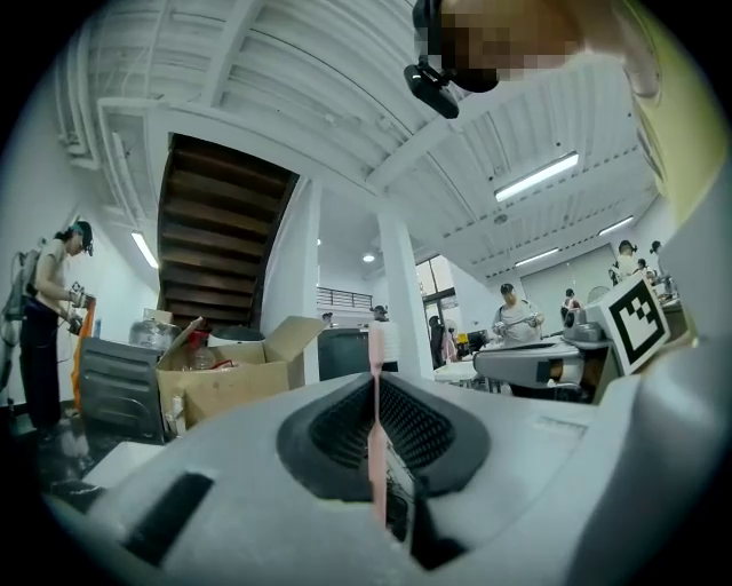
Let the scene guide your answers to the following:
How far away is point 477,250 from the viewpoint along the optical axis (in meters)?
3.46

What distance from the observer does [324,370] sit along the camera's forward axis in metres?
1.20

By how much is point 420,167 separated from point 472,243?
88.47 inches

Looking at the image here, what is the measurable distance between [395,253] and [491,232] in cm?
251.7

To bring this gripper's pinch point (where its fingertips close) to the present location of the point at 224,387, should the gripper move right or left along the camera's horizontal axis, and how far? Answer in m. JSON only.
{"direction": "left", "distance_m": 0.536}

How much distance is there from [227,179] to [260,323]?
6.261ft

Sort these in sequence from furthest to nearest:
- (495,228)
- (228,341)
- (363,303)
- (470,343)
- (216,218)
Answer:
(363,303) → (470,343) → (495,228) → (216,218) → (228,341)

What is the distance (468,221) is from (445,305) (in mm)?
4732

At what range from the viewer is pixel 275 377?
60.4 cm

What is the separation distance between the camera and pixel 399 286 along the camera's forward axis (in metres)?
1.57

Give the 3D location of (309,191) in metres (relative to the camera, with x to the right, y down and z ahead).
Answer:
(-0.547, -0.921, 1.406)

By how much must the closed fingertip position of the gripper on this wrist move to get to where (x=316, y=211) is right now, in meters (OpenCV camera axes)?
(-0.450, -0.732, 1.225)

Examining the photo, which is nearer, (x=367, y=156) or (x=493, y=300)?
(x=367, y=156)

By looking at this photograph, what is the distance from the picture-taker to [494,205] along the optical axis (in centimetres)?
212.9

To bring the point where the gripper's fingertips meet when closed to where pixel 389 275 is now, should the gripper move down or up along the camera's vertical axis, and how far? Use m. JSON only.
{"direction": "up", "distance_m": 0.220}

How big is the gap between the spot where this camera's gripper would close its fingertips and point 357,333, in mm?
1265

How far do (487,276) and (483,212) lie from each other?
384.3 centimetres

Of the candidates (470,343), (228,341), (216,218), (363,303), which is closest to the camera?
(228,341)

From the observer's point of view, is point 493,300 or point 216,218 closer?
point 216,218

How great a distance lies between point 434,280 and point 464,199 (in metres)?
5.40

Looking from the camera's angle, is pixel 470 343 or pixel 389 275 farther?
pixel 470 343

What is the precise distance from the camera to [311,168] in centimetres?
128.0

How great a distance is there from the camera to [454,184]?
1817mm

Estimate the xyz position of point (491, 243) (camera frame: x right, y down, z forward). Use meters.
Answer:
(2.621, -1.051, 3.188)

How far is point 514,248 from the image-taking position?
3.44 metres

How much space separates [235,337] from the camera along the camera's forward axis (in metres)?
1.19

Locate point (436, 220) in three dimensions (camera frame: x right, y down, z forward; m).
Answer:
(1.044, -1.116, 2.471)
